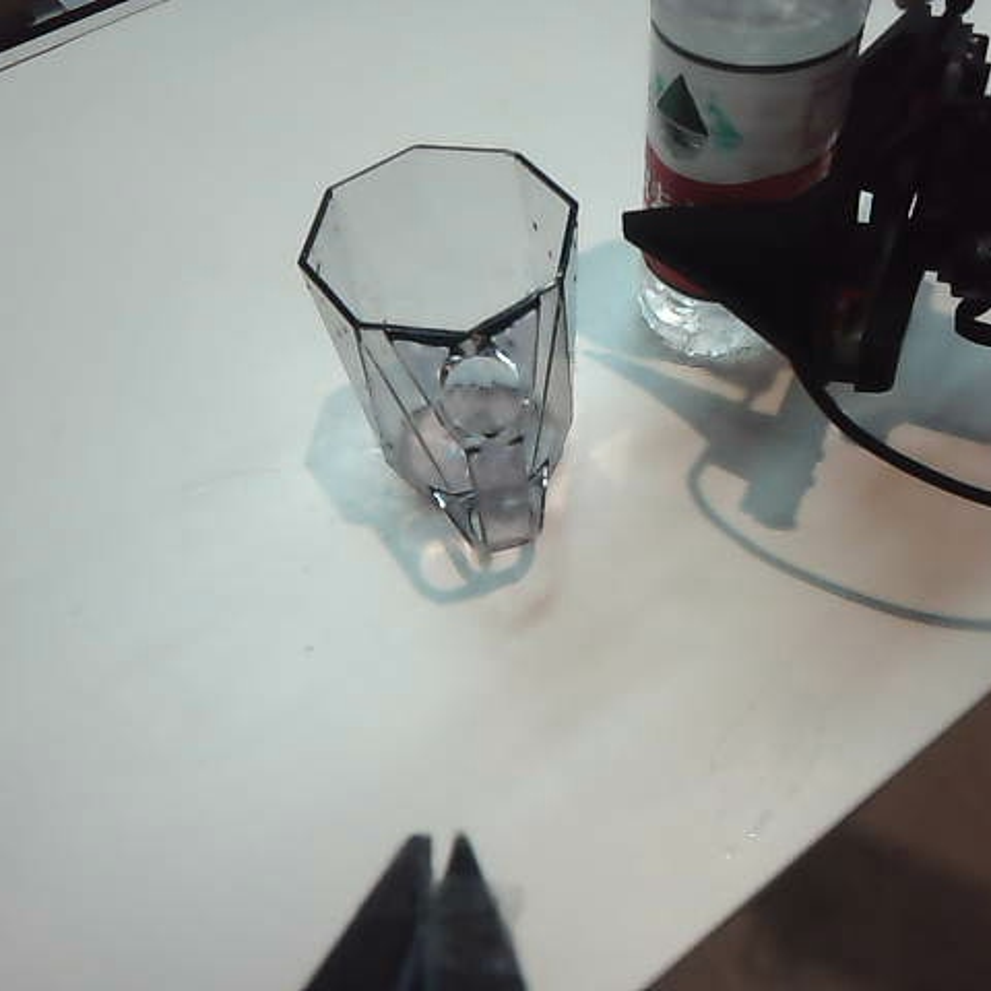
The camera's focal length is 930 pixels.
[request] Judging by the photo, is the bottle left of the gripper fingertips or right of them?
[A] left
[B] right
[reply] [B]
[request] Starting from the mug, which way in the image do you go to reach the bottle: up or down?
[A] up
[B] down
[reply] [A]
[request] To get to the mug in this view, which way must the bottle slide, left or right?
[A] right
[B] left
[reply] [B]
